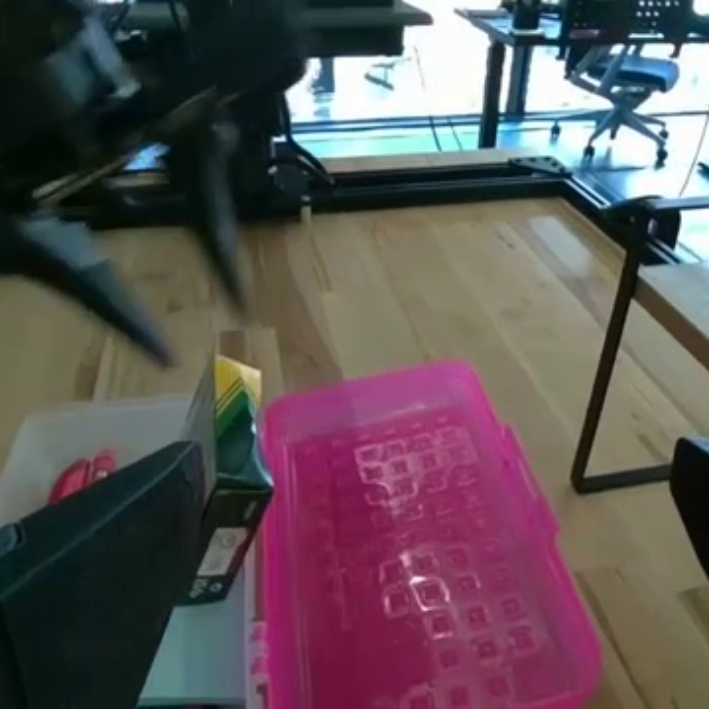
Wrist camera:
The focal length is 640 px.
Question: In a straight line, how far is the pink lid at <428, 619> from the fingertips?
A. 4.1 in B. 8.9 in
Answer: B.

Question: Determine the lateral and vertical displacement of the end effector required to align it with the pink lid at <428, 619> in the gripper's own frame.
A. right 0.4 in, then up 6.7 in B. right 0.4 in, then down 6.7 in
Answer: B.

